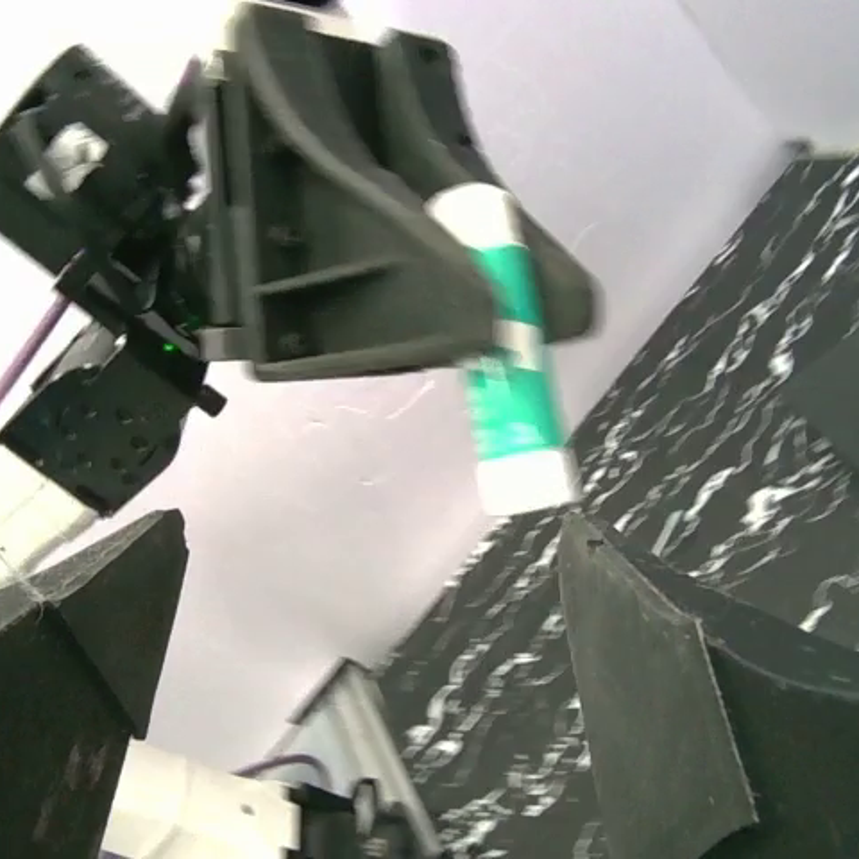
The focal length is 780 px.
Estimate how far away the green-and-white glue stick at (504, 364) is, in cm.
17.7
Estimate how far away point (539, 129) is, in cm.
75.9
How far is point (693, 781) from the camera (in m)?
0.080
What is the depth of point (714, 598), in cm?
9.8
